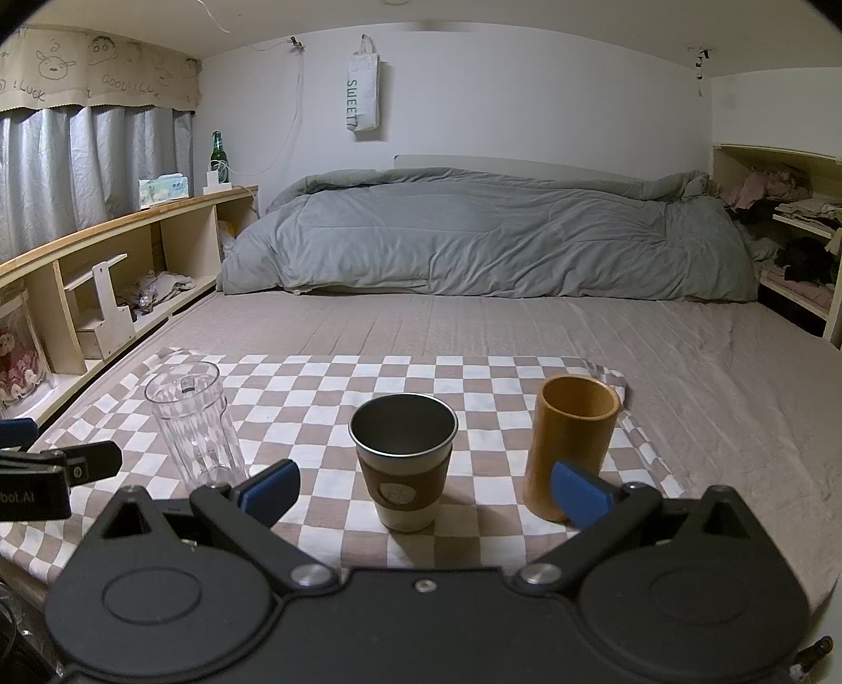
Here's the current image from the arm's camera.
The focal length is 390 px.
### For the steel-rimmed cream-and-brown cup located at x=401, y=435 to reach the checkered cloth located at x=290, y=407, which depth direction relative to the camera is needed: farther or closer?
farther

### In which horizontal direction must the checkered cloth located at x=290, y=407 be translated to be centred in the frame?
right

### Is the steel-rimmed cream-and-brown cup too wide for a 10 centimetres grip? Answer yes or no.
No.

